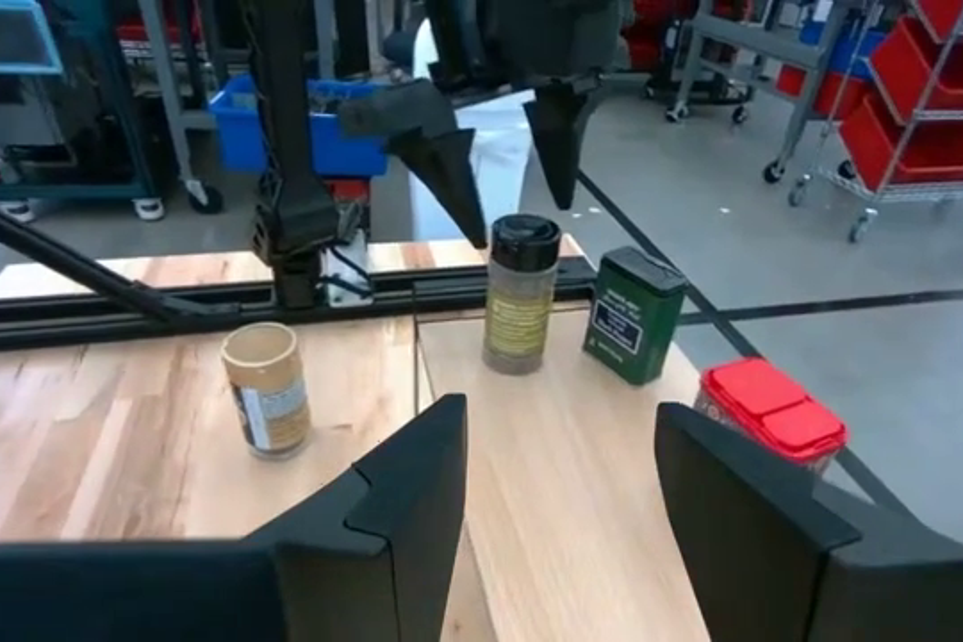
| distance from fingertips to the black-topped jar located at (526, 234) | 0.264 m. |
